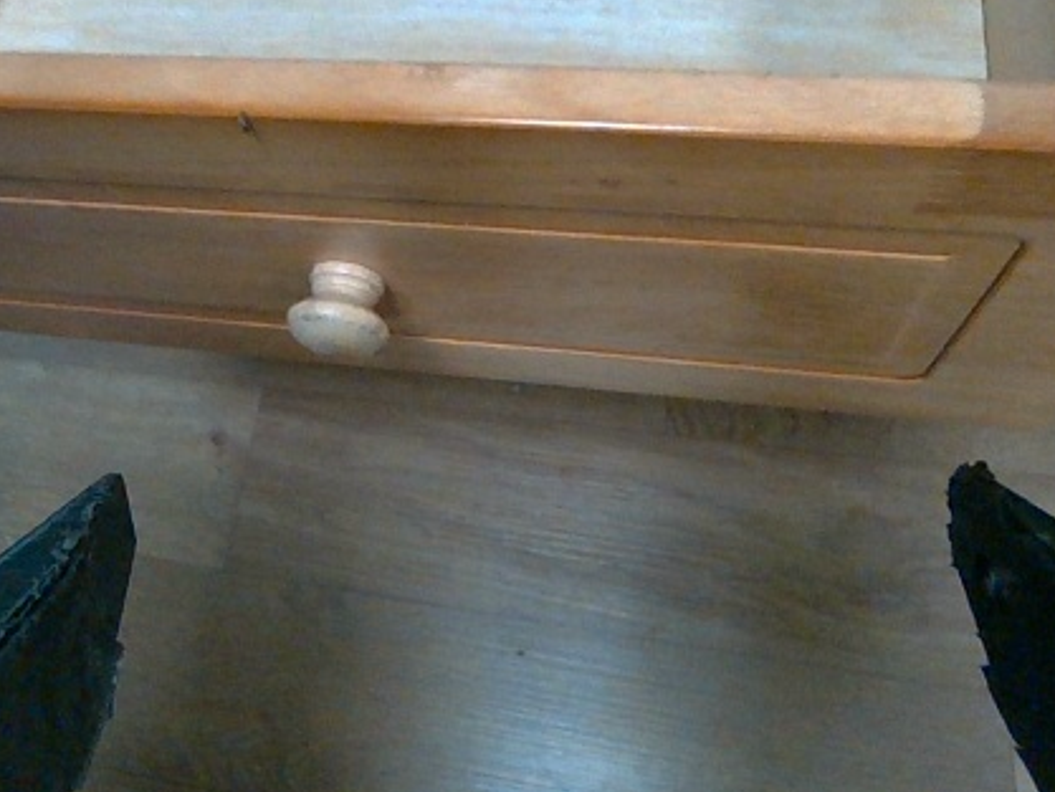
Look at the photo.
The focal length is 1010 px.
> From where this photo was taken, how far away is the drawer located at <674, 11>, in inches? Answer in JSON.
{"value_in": 12.3}
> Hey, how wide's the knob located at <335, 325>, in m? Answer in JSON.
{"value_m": 0.020}
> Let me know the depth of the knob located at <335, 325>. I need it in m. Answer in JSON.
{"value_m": 0.236}
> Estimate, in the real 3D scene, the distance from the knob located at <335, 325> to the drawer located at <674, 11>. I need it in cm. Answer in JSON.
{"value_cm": 15.5}
